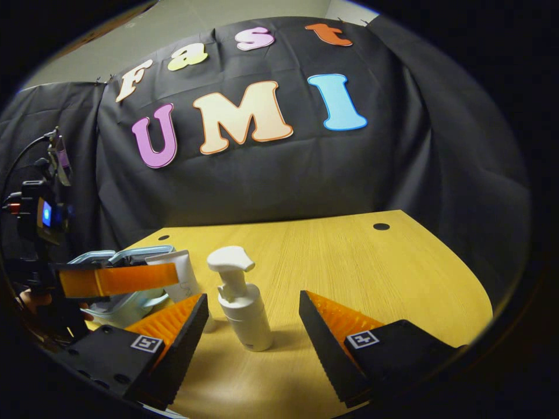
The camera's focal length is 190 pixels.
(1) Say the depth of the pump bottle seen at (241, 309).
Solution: 156 mm
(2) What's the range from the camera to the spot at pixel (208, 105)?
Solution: 612 mm
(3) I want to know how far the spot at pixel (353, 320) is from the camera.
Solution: 93 mm
